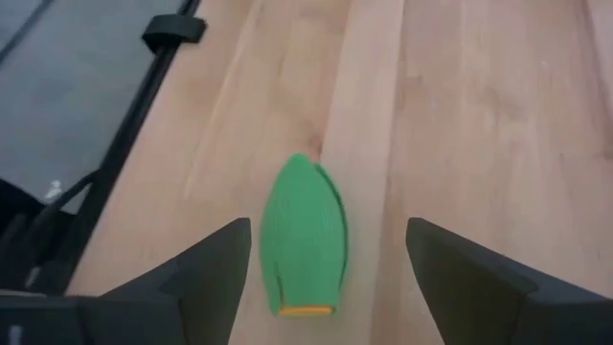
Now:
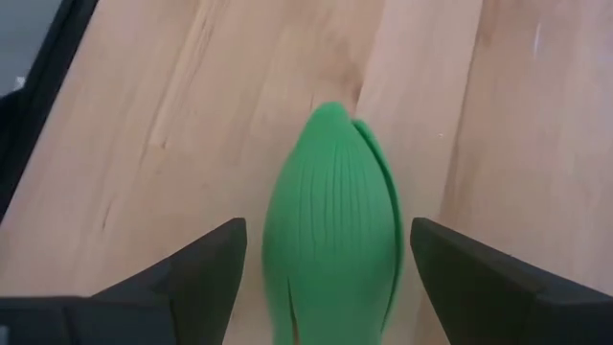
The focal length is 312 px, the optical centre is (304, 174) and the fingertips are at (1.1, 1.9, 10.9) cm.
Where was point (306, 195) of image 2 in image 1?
[285, 213]
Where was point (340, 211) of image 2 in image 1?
[307, 221]
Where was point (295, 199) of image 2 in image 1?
[277, 217]
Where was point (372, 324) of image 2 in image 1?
[335, 285]
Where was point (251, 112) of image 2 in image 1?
[250, 169]
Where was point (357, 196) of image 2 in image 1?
[318, 211]
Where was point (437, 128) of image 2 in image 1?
[375, 164]
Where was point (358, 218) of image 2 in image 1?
[319, 224]
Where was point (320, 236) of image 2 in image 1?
[295, 236]
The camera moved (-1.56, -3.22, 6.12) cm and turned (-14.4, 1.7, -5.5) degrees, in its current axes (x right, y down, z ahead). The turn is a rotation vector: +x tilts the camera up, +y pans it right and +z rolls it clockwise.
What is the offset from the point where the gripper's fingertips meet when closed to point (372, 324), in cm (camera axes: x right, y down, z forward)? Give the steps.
In image 1: (335, 285)
Lens distortion: small
Corrected for the turn = (335, 285) rotated by (14.4, -1.7, 5.5) degrees = (318, 204)
Disparity in y = 204 − 324 = -120 px
Pixels from centre = 204 − 174 = 30 px
Depth = (focal length × move down − pixels from centre × move ahead) / disparity = (312 × (-3.22) − 30 × 6.12) / (-120) = (-1004.64 − 183.6) / (-120) = -1188.24 / (-120) = 9.9 cm
Right of the camera = (x − centre x) × depth / focal length = (372 − 304) × 9.9 / 312 = 2.2 cm
Down from the camera = (y − centre y) × depth / focal length = (324 − 174) × 9.9 / 312 = 4.8 cm
Offset = (right, down, depth) − fingertips = (2.2, 4.8, 9.9) − (1.1, 1.9, 10.9) = (1.1, 2.9, -1.0) cm
Between the fingers? no
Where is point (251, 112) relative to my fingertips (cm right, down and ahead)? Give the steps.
In image 1: (250, 169)
Lens distortion: small
Corrected for the turn = (250, 169) rotated by (14.4, -1.7, 5.5) degrees = (243, 82)
Disparity in y = 82 − 112 = -30 px
Pixels from centre = 82 − 174 = -92 px
Depth = (focal length × move down − pixels from centre × move ahead) / disparity = (312 × (-3.22) − (-92) × 6.12) / (-30) = (-1004.64 − (-563.04)) / (-30) = -441.6 / (-30) = 14.7 cm
Right of the camera = (x − centre x) × depth / focal length = (251 − 304) × 14.7 / 312 = -2.5 cm
Down from the camera = (y − centre y) × depth / focal length = (112 − 174) × 14.7 / 312 = -2.9 cm
Offset = (right, down, depth) − fingertips = (-2.5, -2.9, 14.7) − (1.1, 1.9, 10.9) = (-3.6, -4.8, 3.8) cm
Between the fingers? no
